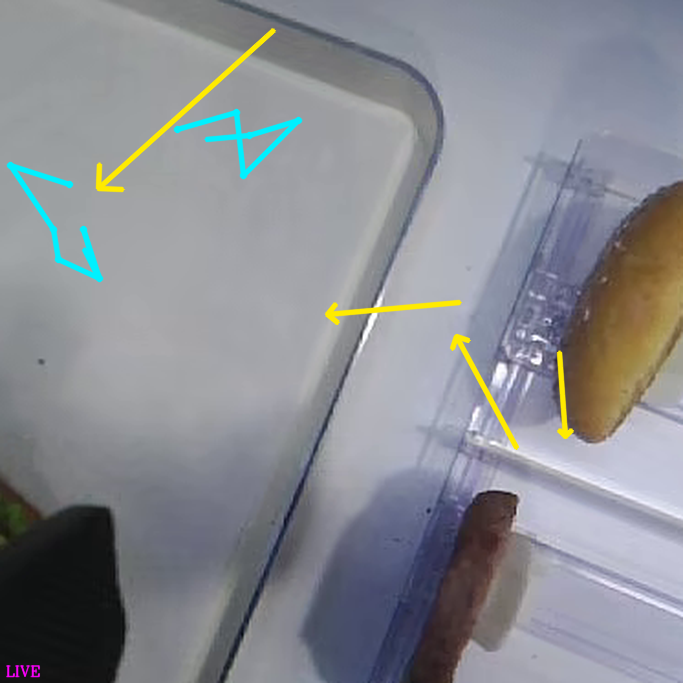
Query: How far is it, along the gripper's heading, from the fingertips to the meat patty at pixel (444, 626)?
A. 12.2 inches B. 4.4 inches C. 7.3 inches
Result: B
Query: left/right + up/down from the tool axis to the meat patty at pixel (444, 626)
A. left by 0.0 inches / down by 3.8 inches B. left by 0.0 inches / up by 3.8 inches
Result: A
